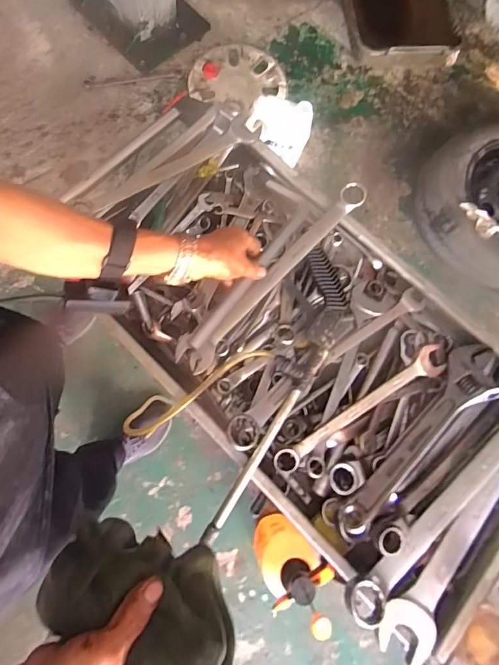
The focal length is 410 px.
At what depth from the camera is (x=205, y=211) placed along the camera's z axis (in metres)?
0.583

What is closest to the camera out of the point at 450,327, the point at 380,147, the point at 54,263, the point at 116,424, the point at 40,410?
the point at 54,263

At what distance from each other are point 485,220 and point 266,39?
110.8cm

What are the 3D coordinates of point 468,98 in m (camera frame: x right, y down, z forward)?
(0.800, -0.865, 1.391)

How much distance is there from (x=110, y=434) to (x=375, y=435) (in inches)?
31.62

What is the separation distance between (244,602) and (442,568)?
0.875 meters

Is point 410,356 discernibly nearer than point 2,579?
No

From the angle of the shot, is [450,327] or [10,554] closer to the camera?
[10,554]

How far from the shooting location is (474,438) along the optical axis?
555 millimetres

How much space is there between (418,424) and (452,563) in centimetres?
14.0

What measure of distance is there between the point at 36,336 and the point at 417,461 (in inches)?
18.71

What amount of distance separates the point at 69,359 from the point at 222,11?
1.458 metres

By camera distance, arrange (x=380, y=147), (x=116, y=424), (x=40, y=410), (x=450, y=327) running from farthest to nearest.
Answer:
1. (x=380, y=147)
2. (x=116, y=424)
3. (x=450, y=327)
4. (x=40, y=410)

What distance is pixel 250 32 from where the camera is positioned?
146.9cm

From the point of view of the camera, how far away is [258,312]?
577 mm

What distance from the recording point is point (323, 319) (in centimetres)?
55.1

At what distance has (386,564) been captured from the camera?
50.6cm

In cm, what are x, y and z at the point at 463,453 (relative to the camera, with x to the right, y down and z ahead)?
(24.9, 12.8, 55.1)

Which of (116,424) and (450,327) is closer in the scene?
(450,327)

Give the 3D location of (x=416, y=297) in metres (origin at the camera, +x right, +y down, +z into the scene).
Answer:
(0.234, -0.060, 0.601)

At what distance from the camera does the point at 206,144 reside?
557 millimetres

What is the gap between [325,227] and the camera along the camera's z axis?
56.7 cm

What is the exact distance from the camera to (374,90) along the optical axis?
4.563 feet
